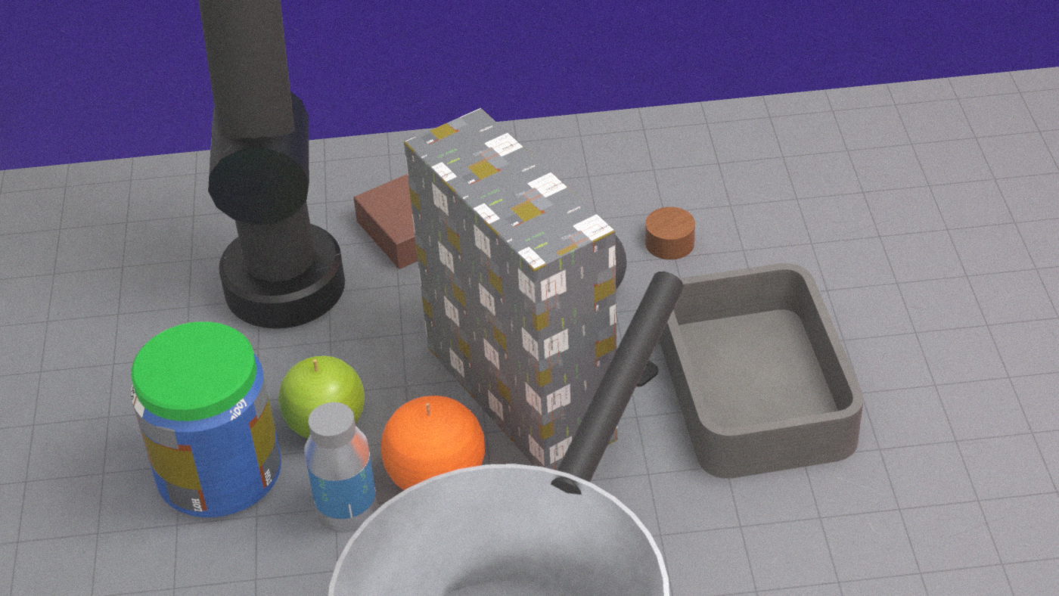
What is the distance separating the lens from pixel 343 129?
3077 mm

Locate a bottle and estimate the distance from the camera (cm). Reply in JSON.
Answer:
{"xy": [340, 469], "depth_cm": 117.3}

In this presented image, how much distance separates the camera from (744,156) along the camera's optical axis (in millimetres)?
1493

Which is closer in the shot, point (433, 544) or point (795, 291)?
point (433, 544)

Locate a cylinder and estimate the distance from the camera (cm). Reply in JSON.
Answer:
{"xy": [669, 233], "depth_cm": 139.4}

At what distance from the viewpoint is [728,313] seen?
4.419ft

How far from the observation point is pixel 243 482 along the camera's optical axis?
1.213 metres

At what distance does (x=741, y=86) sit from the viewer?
3.117 m

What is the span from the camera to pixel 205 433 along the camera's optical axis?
1167 millimetres

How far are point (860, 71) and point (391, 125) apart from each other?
834 mm

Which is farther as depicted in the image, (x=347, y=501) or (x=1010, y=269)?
(x=1010, y=269)

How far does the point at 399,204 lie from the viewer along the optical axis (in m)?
1.424

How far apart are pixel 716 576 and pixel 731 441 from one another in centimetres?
9.5

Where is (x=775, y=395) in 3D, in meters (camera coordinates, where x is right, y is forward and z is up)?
(0.179, 1.290, -0.071)

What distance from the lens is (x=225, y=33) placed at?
1.197 m

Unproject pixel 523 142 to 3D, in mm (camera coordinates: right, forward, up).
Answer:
(-6, 1519, 133)

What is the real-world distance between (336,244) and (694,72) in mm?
1860

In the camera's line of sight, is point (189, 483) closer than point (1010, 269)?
Yes

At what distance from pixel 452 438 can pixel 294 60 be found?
2135 millimetres
